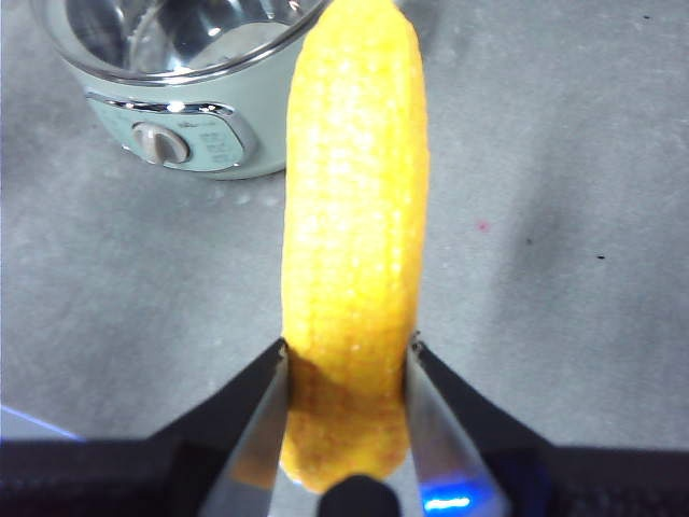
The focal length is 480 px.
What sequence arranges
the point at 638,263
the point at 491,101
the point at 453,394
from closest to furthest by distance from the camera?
1. the point at 453,394
2. the point at 638,263
3. the point at 491,101

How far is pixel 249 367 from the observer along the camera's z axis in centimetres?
10.9

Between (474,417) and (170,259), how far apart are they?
1.186ft

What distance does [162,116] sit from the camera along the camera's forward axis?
319 mm

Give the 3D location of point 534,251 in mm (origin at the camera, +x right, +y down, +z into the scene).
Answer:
(140, -4, 375)

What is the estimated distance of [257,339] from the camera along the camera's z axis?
0.374 metres

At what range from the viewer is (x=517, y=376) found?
1.128 ft

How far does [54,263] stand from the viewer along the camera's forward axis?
1.360 feet

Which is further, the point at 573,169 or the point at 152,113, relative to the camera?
the point at 573,169

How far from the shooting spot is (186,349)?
377 mm

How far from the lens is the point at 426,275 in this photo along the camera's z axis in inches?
14.87

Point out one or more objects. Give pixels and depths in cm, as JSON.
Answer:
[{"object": "pot", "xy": [184, 120], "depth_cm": 32.0}]

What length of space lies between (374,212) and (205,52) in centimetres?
41.0

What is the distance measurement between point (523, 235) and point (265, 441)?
1.062 ft

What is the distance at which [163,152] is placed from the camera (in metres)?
0.345

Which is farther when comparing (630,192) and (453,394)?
(630,192)

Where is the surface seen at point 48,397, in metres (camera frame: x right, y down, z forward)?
(-0.233, 0.108, 0.374)
